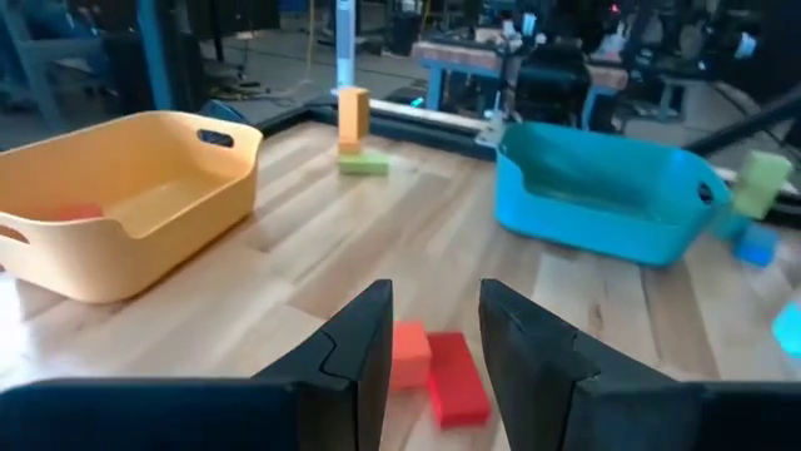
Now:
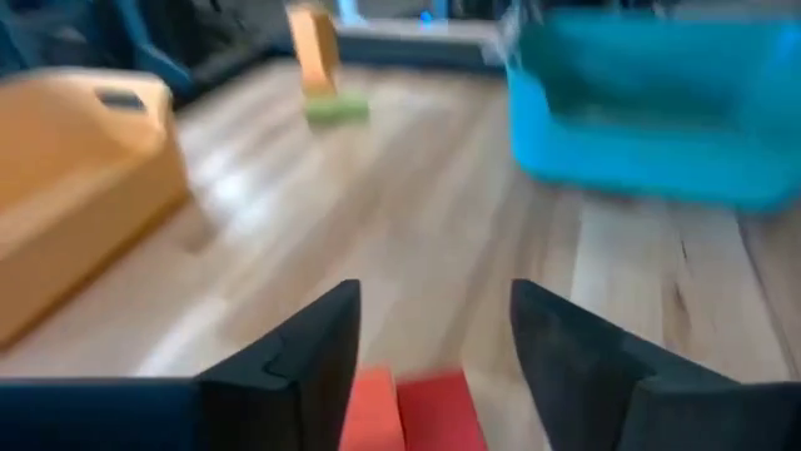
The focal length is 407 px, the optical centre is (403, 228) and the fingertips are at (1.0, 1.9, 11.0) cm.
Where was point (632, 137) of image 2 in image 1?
[576, 209]
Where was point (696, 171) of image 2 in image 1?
[615, 236]
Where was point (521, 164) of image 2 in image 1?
[500, 220]
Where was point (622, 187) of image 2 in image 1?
[569, 244]
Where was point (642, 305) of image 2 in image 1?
[576, 318]
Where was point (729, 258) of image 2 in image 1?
[632, 295]
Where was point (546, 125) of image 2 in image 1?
[521, 196]
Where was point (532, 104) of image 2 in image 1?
[512, 180]
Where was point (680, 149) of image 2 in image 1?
[605, 220]
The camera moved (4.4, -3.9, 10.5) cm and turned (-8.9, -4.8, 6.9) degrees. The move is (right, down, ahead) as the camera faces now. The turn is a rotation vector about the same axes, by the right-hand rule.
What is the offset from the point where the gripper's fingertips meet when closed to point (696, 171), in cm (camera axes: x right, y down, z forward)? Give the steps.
In image 1: (615, 236)
Lens distortion: small
Without the rotation = (615, 236) rotated by (8.9, 4.8, -6.9) degrees = (659, 142)
Shift in x = 659 - 696 = -37 px
Pixels from centre = 659 - 403 = 256 px
Depth = (focal length * move right - pixels from centre * move ahead) / shift = (407 * 4.4 - 256 * 10.5) / (-37) = (1790.8 - 2688) / (-37) = -897.2 / (-37) = 24.2 cm
Right of the camera: about 17.7 cm
Down from the camera: about -3.5 cm
From the fingertips = (right, down, depth) - fingertips = (17.7, -3.5, 24.2) - (1.0, 1.9, 11.0) = (16.7, -5.4, 13.2) cm
Between the fingers? no
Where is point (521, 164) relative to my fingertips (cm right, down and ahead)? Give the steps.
In image 1: (500, 220)
Lens distortion: small
Without the rotation = (500, 220) rotated by (8.9, 4.8, -6.9) degrees = (533, 141)
Shift in y = 141 - 164 = -23 px
Pixels from centre = 141 - 228 = -87 px
Depth = (focal length * move down - pixels from centre * move ahead) / shift = (407 * (-3.9) - (-87) * 10.5) / (-23) = (-1587.3 - (-913.5)) / (-23) = -673.8 / (-23) = 29.3 cm
Right of the camera = (x - centre x) * depth / focal length = (521 - 403) * 29.3 / 407 = 8.5 cm
Down from the camera = (y - centre y) * depth / focal length = (164 - 228) * 29.3 / 407 = -4.6 cm
From the fingertips = (right, down, depth) - fingertips = (8.5, -4.6, 29.3) - (1.0, 1.9, 11.0) = (7.5, -6.5, 18.3) cm
Between the fingers? no
